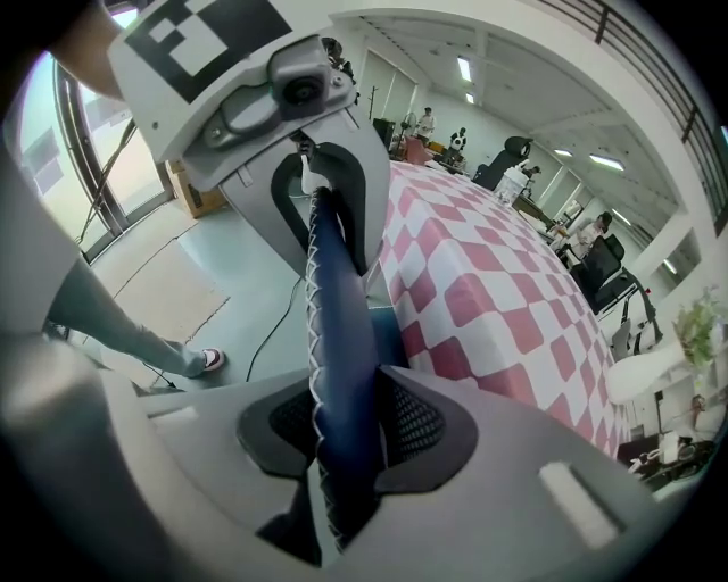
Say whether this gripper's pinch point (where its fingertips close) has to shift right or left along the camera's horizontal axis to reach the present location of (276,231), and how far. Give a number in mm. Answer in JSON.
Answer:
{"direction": "left", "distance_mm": 44}

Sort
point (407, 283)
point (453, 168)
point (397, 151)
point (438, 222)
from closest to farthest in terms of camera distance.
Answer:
point (438, 222) → point (407, 283) → point (453, 168) → point (397, 151)

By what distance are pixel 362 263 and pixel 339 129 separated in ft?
0.284

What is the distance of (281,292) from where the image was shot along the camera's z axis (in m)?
0.985

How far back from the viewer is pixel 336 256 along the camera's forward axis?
0.113m

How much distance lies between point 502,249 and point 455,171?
5.239 feet

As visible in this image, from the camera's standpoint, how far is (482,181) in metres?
1.094

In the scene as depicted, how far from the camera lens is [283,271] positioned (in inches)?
42.76

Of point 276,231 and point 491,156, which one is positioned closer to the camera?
point 276,231

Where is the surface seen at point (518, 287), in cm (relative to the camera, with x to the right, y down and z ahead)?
(27.1, 0.4, 23.8)

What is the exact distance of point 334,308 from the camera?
0.311 feet

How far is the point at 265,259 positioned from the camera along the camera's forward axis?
3.647ft

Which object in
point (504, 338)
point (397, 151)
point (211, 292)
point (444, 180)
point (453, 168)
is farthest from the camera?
point (397, 151)

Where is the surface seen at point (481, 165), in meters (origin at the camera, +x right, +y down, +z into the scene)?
(3.892, -3.897, 4.252)

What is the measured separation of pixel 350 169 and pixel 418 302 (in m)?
0.299

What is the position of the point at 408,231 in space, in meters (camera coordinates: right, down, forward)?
(0.106, -0.122, 0.376)

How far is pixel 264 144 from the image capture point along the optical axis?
0.068m

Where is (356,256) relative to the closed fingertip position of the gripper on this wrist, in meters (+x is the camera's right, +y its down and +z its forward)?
(0.003, -0.073, 0.012)

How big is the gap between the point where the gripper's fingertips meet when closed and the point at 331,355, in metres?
0.037

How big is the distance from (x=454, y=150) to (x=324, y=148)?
6.428 m

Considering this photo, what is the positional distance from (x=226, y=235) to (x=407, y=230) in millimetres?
1471

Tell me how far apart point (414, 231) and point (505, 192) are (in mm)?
530

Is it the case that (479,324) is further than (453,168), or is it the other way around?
(453,168)

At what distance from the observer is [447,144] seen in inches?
166.74

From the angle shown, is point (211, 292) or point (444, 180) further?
point (211, 292)

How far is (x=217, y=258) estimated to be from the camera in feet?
3.345

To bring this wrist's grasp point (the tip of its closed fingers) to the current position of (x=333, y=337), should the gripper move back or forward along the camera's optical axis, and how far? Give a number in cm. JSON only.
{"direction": "back", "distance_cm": 2.3}
